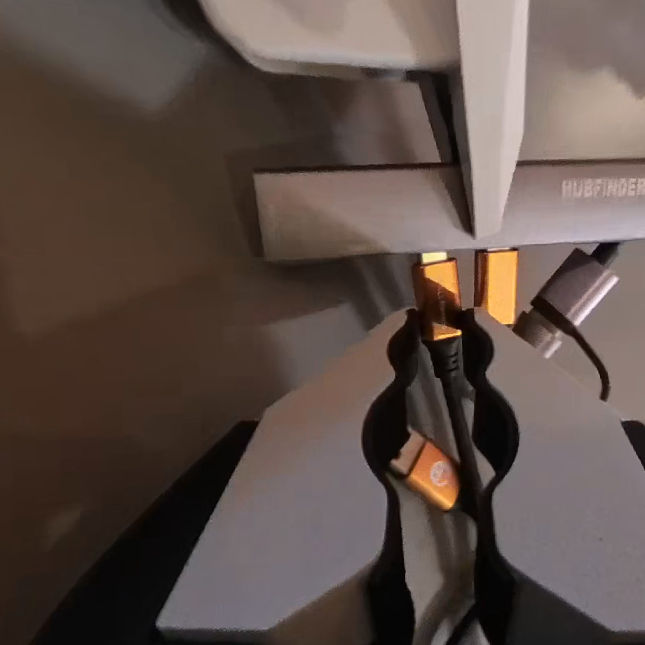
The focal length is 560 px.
<question>How far is it from the grey hub at (352, 211) over to the orange plug at (437, 294)?
1: 0.195 m
2: 0.104 m
3: 0.029 m
4: 0.055 m</question>
<answer>3</answer>
<question>which is deeper point (639, 511) or the grey plug at (568, 302)
1: the grey plug at (568, 302)
2: point (639, 511)</question>
<answer>1</answer>
<question>What's the depth to the orange plug at (437, 294)?
1: 0.098 m
2: 0.143 m</question>
<answer>2</answer>
<question>What's the distance to point (104, 338) from the camera position?
1: 0.203 m
2: 0.124 m</question>
<answer>2</answer>
<question>Camera distance of the grey hub at (352, 211)?
1: 0.137 m
2: 0.246 m
3: 0.441 m
4: 0.077 m</question>
<answer>1</answer>
<question>Compute the depth of point (628, 223) in camera coordinates.
1: 0.141 m
2: 0.068 m</question>
<answer>1</answer>
<question>Let me know whether point (215, 102) is farther from the camera than 0.094 m.
1: No
2: Yes</question>
<answer>2</answer>
